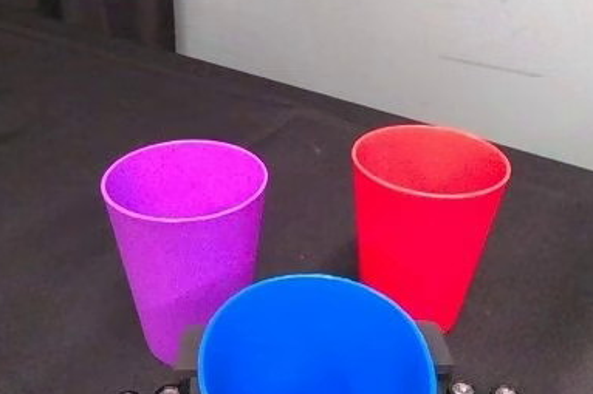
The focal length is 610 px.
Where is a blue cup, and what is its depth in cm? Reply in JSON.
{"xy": [318, 379], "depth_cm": 18.7}
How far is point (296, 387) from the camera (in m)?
0.189
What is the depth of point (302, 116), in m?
0.486
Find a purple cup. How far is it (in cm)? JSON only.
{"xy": [183, 198], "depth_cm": 27.3}
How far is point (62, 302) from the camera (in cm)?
29.2
